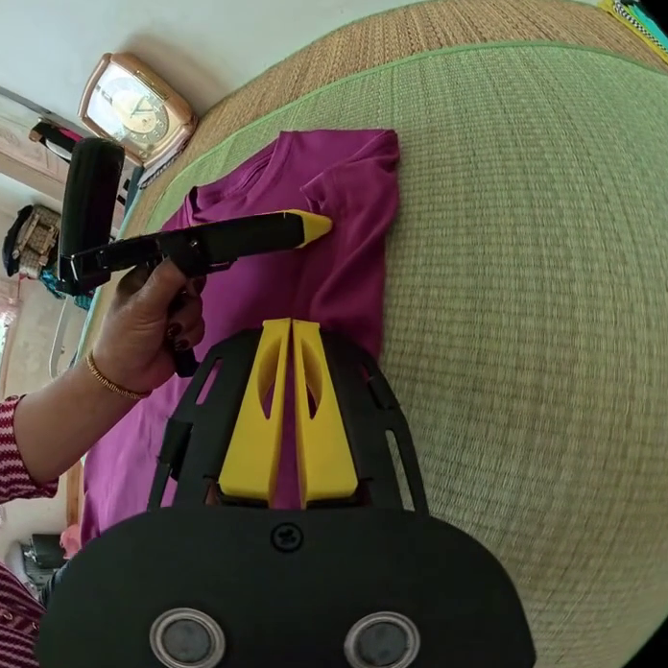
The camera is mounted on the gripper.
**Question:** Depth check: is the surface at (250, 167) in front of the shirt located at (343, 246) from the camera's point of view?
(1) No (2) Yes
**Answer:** 1

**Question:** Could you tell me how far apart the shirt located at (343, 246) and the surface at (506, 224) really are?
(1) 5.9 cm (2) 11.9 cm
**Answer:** 2

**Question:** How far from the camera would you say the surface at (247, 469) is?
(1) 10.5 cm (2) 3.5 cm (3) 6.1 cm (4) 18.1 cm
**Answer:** 3

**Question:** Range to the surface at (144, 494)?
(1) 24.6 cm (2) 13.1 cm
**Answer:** 1

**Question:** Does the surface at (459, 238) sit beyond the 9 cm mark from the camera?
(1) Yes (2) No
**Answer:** 1

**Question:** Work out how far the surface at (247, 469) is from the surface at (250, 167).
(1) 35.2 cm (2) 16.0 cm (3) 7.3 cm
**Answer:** 1

